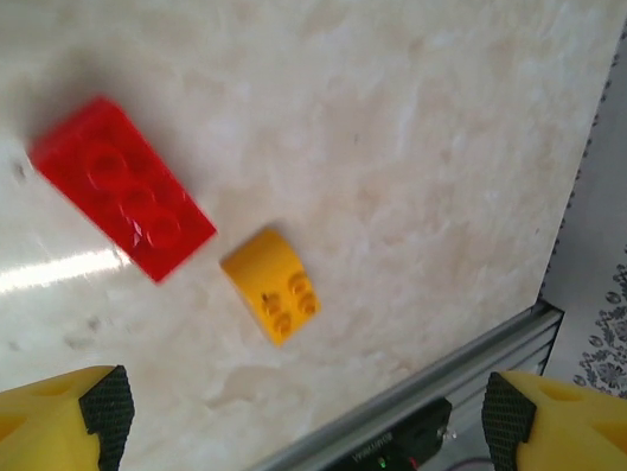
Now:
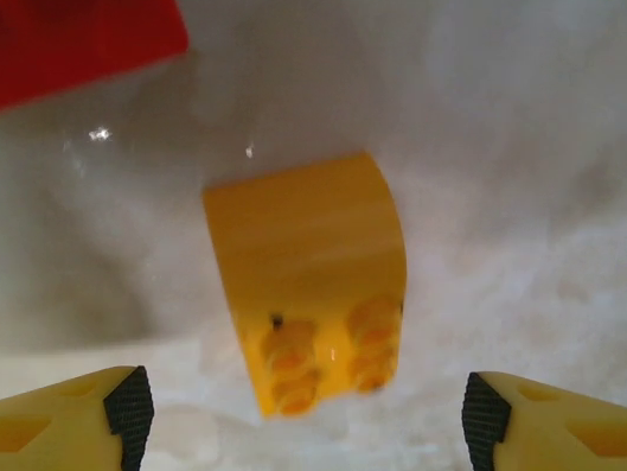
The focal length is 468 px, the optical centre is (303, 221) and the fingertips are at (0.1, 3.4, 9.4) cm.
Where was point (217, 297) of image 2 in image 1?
[238, 304]
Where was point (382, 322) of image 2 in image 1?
[299, 283]
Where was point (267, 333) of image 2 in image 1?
[262, 303]
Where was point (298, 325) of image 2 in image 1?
[272, 296]
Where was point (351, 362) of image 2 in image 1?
[297, 303]
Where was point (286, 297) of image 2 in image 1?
[263, 287]
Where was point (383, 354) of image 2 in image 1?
[306, 295]
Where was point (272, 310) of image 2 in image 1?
[261, 292]
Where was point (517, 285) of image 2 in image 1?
[363, 247]
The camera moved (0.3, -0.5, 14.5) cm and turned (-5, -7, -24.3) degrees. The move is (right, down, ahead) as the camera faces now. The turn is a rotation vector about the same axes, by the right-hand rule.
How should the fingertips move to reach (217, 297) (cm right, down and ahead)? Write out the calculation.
In image 1: (238, 304)
Lens distortion: small
Corrected for the turn = (238, 304) rotated by (5, 7, 24.3) degrees = (275, 241)
Disparity in x = 275 - 217 = 58 px
Pixels from centre = 275 - 303 = -28 px
Depth = (focal length · move right - pixels from centre · move ahead) / disparity = (468 · 0.3 - (-28) · 14.5) / 58 = (140.4 - (-406)) / 58 = 546.4 / 58 = 9.4 cm
Right of the camera = (x - centre x) · depth / focal length = (217 - 303) · 9.4 / 468 = -1.7 cm
Down from the camera = (y - centre y) · depth / focal length = (297 - 221) · 9.4 / 468 = 1.5 cm
From the fingertips = (right, down, depth) - fingertips = (-1.7, 1.5, 9.4) - (0.1, 3.4, 9.4) = (-1.8, -1.9, 0.0) cm
Between the fingers? maybe
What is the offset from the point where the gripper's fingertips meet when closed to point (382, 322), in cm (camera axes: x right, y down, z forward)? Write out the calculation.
In image 1: (299, 283)
Lens distortion: small
Corrected for the turn = (299, 283) rotated by (5, 7, 24.3) degrees = (338, 248)
Disparity in y = 248 - 322 = -74 px
Pixels from centre = 248 - 221 = 27 px
Depth = (focal length · move down - pixels from centre · move ahead) / disparity = (468 · (-0.5) - 27 · 14.5) / (-74) = (-234 - 391.5) / (-74) = -625.5 / (-74) = 8.5 cm
Right of the camera = (x - centre x) · depth / focal length = (382 - 303) · 8.5 / 468 = 1.4 cm
Down from the camera = (y - centre y) · depth / focal length = (322 - 221) · 8.5 / 468 = 1.8 cm
From the fingertips = (right, down, depth) - fingertips = (1.4, 1.8, 8.5) - (0.1, 3.4, 9.4) = (1.3, -1.6, -0.9) cm
Between the fingers? no
